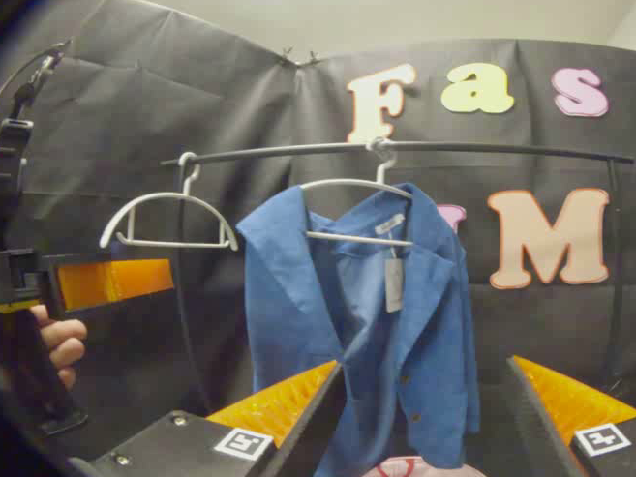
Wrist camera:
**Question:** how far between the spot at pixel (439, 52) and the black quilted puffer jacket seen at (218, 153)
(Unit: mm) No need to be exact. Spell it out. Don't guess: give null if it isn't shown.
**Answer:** null

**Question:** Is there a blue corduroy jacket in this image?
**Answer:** yes

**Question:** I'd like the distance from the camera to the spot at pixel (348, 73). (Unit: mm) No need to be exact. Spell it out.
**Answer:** one thousand sixty-four millimetres

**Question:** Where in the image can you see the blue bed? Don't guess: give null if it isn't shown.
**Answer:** null

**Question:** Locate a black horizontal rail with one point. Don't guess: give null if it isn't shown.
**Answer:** (473, 148)

